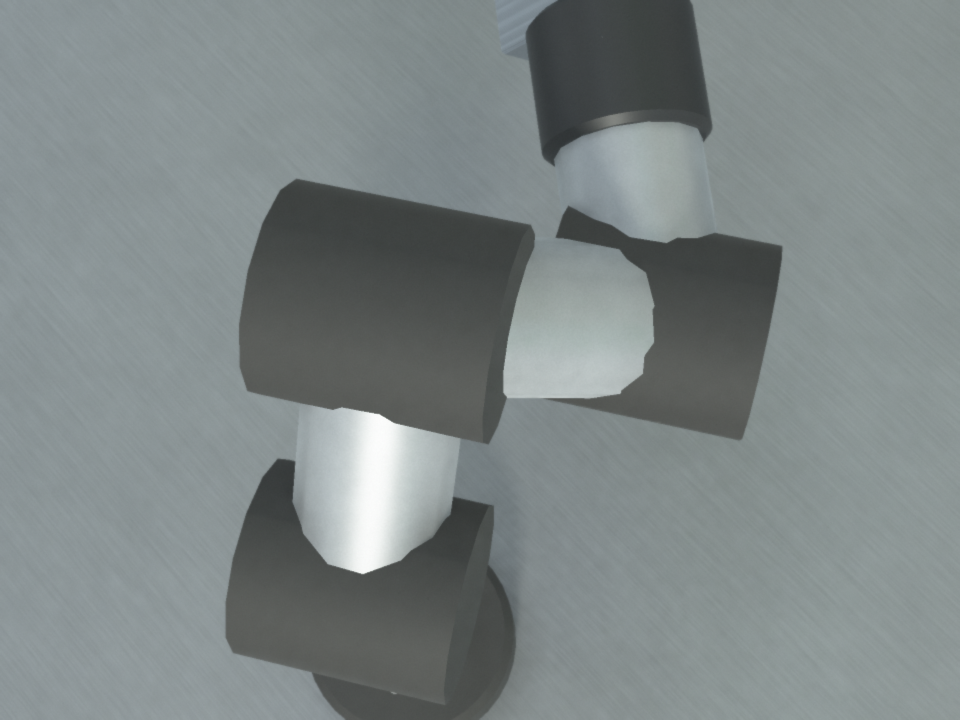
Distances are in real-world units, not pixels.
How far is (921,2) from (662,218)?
1.185 feet

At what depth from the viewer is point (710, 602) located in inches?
27.76

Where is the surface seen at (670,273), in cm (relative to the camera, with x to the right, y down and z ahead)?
(6.8, -3.1, 51.4)

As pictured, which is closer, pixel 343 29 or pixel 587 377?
pixel 587 377

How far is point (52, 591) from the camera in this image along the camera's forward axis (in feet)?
2.39

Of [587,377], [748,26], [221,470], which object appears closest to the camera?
[587,377]

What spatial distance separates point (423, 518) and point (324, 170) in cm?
34.1

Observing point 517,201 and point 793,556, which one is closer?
point 793,556

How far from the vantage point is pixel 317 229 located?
0.46 metres

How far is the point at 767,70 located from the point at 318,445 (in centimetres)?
42.0

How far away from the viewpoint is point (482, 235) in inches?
18.10

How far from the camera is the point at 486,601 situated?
26.67 inches

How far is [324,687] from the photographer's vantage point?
0.67 metres

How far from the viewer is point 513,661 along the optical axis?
0.70 meters

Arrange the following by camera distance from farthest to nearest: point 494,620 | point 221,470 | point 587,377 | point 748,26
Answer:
point 748,26 > point 221,470 > point 494,620 > point 587,377

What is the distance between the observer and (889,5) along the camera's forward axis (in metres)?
0.80

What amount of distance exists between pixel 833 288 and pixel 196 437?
0.34 meters

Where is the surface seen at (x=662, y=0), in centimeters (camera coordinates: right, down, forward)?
(6.9, -13.6, 54.2)

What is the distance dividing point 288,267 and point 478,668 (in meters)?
0.28

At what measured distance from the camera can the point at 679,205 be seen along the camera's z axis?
1.738 ft

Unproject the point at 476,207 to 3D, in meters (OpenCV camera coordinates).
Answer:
(-0.002, -0.083, 0.780)

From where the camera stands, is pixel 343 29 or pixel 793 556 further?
pixel 343 29

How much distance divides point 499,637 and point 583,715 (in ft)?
0.20
